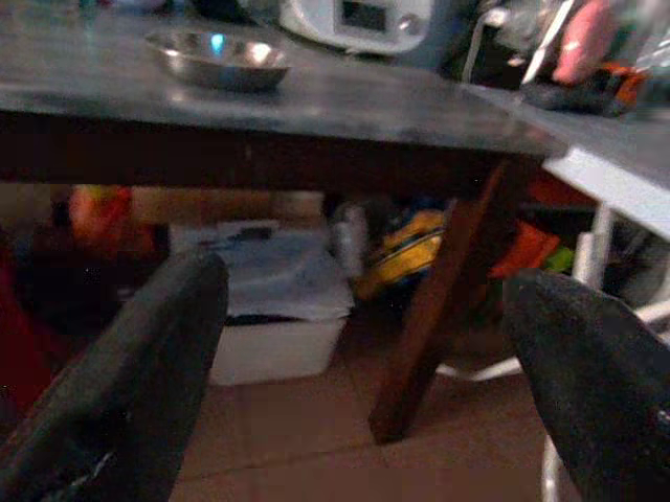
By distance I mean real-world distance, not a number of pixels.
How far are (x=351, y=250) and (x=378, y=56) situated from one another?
1.471ft

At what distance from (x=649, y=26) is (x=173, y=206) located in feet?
3.400

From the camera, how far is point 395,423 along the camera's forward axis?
33.96 inches

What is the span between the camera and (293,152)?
1.398 feet

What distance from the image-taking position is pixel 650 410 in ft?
0.199

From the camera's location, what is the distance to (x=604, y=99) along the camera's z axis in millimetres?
747

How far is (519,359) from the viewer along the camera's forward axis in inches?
3.75

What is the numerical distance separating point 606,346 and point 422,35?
82.9cm

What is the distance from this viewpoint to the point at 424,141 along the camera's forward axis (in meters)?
0.443

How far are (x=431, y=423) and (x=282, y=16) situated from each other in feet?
3.080

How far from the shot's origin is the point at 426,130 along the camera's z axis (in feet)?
1.448

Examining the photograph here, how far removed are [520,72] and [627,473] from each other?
94.5cm

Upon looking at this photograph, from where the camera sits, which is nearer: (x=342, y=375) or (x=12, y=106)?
(x=12, y=106)

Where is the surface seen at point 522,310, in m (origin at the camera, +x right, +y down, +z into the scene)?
(0.042, 0.014, 0.095)

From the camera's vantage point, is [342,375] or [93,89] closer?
[93,89]

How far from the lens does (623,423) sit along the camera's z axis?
6.4 cm

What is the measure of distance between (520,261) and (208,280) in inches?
44.53

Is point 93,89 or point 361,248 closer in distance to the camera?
point 93,89

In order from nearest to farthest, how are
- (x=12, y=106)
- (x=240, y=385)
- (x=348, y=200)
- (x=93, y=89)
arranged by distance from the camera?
(x=12, y=106) < (x=93, y=89) < (x=240, y=385) < (x=348, y=200)

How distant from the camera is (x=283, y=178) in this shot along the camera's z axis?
44.6cm

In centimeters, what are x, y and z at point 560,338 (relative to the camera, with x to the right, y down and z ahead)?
(4.3, 1.7, 8.0)

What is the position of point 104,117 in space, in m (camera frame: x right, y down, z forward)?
(-0.190, -0.108, 0.342)

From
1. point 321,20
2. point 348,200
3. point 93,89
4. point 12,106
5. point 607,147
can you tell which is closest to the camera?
point 12,106
